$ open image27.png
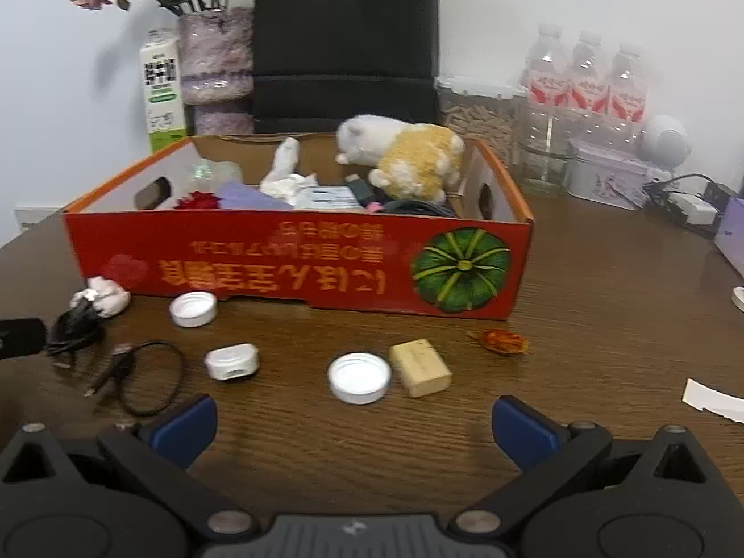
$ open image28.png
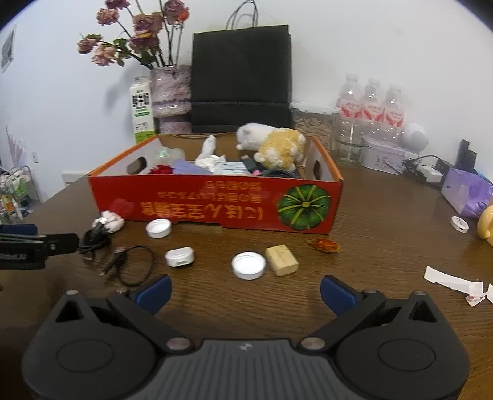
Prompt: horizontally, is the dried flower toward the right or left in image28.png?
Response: right

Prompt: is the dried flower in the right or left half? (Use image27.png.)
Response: right

